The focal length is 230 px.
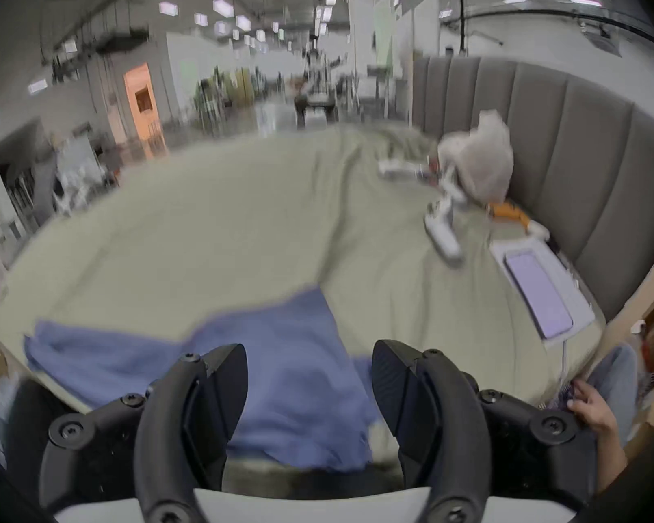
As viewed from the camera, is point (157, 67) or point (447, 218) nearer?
point (447, 218)

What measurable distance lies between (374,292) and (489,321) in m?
0.17

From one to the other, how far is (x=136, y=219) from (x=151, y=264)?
0.837 ft

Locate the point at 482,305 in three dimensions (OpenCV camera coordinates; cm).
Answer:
(22.1, 6.6, 27.9)

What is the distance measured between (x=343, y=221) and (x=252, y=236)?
0.17m

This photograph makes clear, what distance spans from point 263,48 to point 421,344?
7.80 meters

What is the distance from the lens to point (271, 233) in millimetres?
410

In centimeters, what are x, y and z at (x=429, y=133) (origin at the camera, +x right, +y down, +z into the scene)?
(43.4, -51.9, 79.9)

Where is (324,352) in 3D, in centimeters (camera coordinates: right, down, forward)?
(-0.2, 10.1, 24.4)

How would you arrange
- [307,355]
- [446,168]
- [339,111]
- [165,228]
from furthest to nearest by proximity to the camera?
[339,111] → [446,168] → [165,228] → [307,355]

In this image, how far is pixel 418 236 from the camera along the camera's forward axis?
388mm

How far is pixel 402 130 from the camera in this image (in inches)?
34.13

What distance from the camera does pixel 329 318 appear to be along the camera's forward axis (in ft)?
0.91

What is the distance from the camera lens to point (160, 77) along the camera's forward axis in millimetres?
3963

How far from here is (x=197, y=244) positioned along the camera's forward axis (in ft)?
1.30

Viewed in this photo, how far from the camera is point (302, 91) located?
329.6 cm

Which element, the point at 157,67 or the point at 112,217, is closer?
the point at 112,217

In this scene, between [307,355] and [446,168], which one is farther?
[446,168]

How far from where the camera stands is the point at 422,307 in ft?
0.95

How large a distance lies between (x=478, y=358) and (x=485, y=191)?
1.215 feet

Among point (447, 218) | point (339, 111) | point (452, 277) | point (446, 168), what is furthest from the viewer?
point (339, 111)

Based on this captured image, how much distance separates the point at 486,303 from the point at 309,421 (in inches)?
10.90

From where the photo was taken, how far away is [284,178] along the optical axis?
1.877ft
